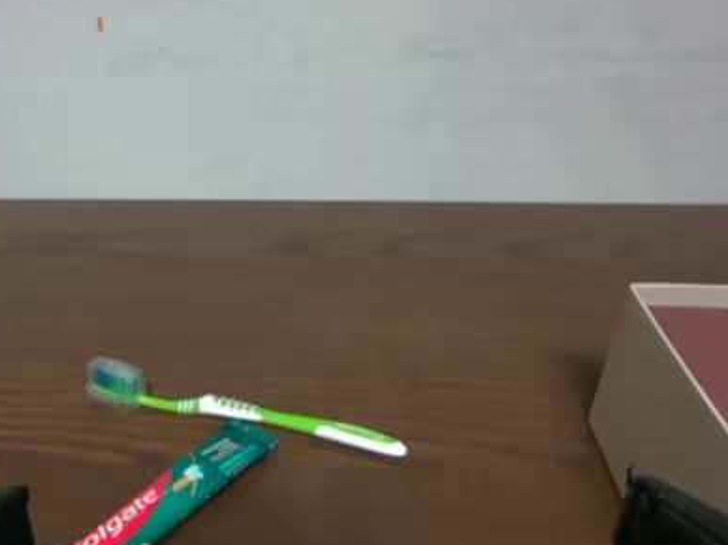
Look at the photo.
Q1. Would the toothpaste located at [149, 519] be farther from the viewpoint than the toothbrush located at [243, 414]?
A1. no

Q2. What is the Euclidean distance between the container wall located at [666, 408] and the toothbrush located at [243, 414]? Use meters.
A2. It's about 0.210 m.

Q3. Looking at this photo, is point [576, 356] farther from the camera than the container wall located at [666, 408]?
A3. yes

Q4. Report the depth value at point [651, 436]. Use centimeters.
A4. The depth is 27.9 cm.

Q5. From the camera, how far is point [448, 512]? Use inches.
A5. I'd say 11.7 in.

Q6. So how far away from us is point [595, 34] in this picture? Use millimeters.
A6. 553 mm.

